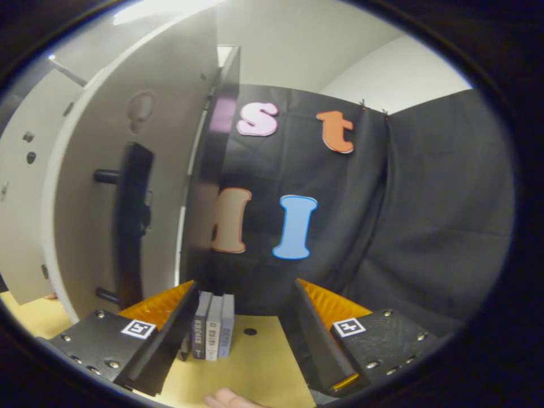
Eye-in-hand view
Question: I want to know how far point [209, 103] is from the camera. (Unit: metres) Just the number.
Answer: 0.286

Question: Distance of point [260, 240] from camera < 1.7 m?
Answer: yes

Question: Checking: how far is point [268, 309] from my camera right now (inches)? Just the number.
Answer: 30.8

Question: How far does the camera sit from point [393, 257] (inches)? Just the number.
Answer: 25.6

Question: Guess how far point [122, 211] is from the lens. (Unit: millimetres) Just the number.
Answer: 79

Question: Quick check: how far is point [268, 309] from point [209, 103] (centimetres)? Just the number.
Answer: 97.3

